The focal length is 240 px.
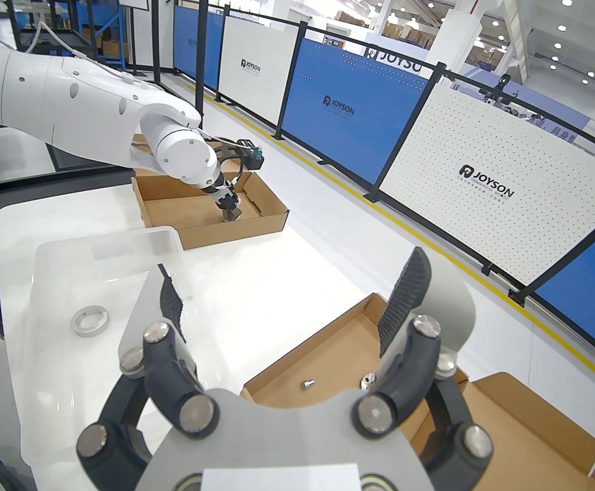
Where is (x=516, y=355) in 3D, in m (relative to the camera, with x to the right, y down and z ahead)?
(1.075, 0.543, 1.126)

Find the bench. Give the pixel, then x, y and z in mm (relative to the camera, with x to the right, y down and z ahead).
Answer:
(265, 294), at (-62, 97, 465)

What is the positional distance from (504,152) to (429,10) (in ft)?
13.358

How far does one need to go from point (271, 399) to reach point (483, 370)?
1148 mm

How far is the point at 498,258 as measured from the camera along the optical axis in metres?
1.512

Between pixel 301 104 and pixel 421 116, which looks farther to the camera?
pixel 301 104

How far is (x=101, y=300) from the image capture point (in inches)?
14.96

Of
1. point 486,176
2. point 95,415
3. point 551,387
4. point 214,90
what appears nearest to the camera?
point 95,415

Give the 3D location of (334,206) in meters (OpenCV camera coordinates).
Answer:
(0.272, -0.280, 1.778)

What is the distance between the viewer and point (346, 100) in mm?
1867

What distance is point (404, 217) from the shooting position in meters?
1.911

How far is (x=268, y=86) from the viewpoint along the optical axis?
7.450ft

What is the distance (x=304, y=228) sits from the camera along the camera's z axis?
4.992 ft

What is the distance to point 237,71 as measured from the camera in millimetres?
2456

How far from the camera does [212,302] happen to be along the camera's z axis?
0.427 m

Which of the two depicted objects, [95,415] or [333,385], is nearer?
[95,415]

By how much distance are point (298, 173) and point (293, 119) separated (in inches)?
25.62

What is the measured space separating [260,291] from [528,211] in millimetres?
1675
